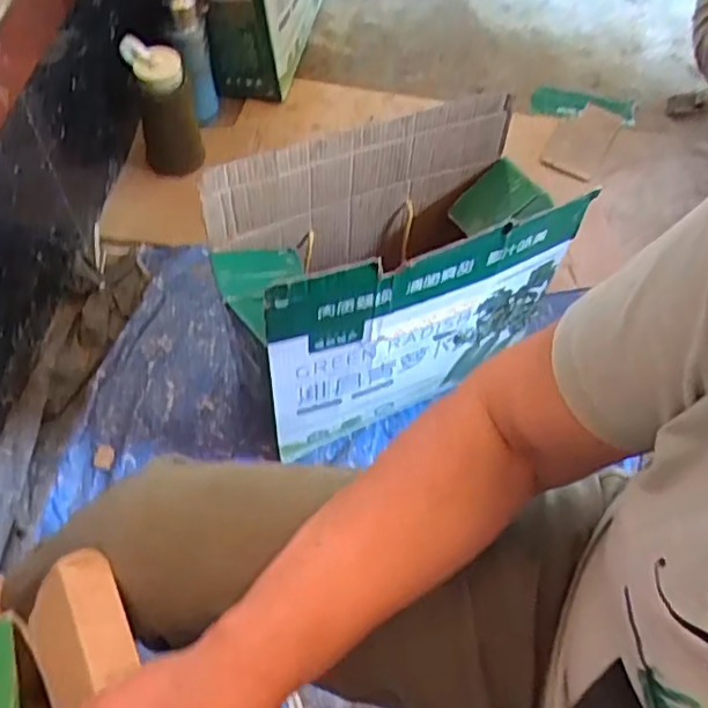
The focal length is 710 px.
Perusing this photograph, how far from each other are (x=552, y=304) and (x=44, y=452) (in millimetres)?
688

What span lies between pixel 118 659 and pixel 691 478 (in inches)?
12.65

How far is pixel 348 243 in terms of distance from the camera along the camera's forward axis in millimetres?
815

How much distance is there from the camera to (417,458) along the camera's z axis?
0.409 metres

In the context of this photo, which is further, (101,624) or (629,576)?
(101,624)

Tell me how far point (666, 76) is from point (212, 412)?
931 millimetres

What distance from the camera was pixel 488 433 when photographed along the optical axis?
15.81 inches

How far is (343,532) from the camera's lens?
401 mm

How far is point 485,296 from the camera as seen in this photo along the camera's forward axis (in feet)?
2.416

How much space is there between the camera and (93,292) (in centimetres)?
99.0

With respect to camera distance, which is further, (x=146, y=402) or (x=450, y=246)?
(x=146, y=402)

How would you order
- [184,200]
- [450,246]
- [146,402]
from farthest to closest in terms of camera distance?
1. [184,200]
2. [146,402]
3. [450,246]

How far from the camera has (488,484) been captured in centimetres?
40.0

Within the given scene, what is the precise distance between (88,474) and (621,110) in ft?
3.235

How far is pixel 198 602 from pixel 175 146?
0.832 meters

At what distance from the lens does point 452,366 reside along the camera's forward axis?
0.849m

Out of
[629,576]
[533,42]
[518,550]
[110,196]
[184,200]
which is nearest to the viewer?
[629,576]

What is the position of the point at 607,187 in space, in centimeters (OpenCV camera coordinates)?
(38.1, -24.9, 106.8)

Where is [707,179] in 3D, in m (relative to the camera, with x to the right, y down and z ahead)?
(0.537, -0.265, 1.082)

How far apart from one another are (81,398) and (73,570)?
1.817 ft

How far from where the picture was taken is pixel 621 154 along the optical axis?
3.657 ft

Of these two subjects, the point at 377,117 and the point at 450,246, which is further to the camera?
the point at 377,117

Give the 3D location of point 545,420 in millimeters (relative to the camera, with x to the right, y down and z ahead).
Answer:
(107, 37, 399)
